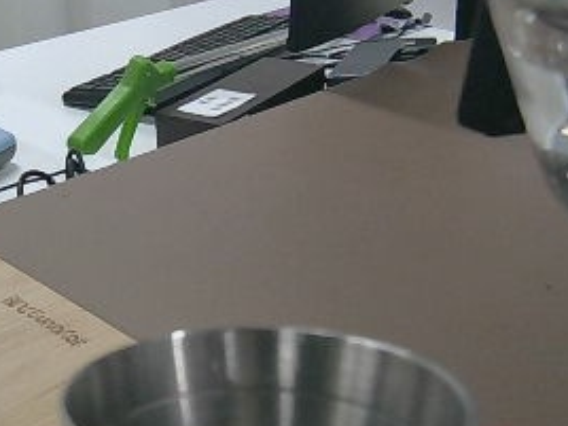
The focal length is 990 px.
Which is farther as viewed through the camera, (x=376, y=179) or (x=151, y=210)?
(x=376, y=179)

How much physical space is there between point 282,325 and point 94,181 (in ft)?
0.821

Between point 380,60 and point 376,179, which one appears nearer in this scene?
point 376,179

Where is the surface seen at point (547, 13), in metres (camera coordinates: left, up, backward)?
(-0.034, 0.026, -0.134)

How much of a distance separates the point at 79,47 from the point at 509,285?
3.339 feet

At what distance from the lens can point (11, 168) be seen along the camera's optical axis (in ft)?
3.386

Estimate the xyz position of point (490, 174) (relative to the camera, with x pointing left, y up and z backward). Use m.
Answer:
(-0.154, 0.029, -0.761)

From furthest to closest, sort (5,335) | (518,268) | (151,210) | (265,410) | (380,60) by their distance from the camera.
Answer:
1. (380,60)
2. (151,210)
3. (518,268)
4. (5,335)
5. (265,410)

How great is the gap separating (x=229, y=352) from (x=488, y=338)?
17.01 inches

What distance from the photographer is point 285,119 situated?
875 mm

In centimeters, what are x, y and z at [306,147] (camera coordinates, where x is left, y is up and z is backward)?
(-1.8, 5.4, -81.0)

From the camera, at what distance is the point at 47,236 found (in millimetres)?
659

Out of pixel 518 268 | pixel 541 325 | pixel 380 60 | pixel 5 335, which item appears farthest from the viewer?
pixel 380 60

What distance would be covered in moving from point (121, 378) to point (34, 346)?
0.390m

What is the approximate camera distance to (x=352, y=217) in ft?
2.272

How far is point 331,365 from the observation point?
5.49 inches

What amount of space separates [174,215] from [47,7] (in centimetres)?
214.8

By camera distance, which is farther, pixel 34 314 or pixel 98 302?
pixel 98 302

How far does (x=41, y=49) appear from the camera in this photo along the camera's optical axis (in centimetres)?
147.6

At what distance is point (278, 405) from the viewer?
0.457ft

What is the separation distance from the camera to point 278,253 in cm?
64.1

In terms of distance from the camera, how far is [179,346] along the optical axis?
0.451ft
